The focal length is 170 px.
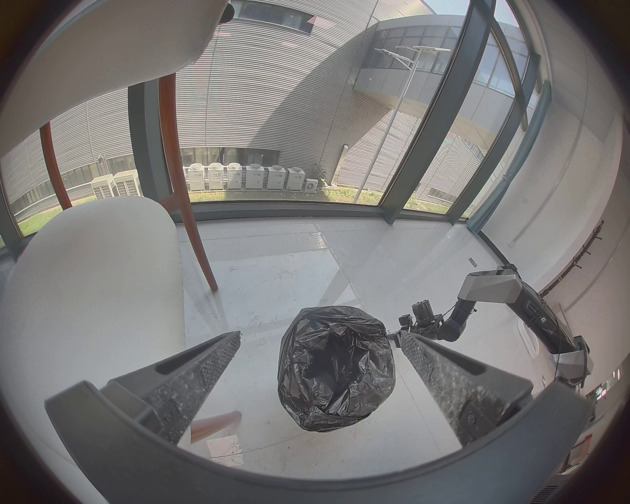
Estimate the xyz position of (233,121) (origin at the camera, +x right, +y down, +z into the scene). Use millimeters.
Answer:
(-346, -558, 570)

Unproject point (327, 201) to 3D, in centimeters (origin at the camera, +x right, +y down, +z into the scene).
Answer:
(8.4, -34.4, 111.4)

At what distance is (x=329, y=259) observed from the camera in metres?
0.84

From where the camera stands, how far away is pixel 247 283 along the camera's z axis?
623 mm

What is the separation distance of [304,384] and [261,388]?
25.8cm

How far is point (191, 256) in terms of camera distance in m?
0.62

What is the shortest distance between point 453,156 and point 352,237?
1.35 m

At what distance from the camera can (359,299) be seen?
73.0 centimetres

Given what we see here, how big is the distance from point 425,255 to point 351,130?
3.252ft

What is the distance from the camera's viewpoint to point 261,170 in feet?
2.63

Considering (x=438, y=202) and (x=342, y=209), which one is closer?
(x=342, y=209)

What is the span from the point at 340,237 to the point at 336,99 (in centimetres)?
72.6

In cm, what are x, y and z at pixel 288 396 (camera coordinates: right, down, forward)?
(-4.5, 24.4, 23.5)

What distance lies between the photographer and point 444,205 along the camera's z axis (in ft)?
5.80

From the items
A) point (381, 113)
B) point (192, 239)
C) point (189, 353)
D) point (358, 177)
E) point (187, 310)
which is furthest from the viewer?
point (358, 177)

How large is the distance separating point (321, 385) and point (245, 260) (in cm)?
56.9

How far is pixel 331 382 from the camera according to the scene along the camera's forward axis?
27.1 centimetres

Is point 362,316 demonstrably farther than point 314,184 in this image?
No

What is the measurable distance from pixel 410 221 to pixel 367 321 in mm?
1440

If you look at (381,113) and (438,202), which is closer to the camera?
(381,113)

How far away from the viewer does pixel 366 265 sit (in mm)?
882

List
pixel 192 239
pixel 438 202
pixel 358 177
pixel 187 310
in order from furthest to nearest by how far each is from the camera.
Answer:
pixel 438 202 > pixel 358 177 > pixel 187 310 > pixel 192 239

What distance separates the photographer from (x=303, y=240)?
87.2 centimetres
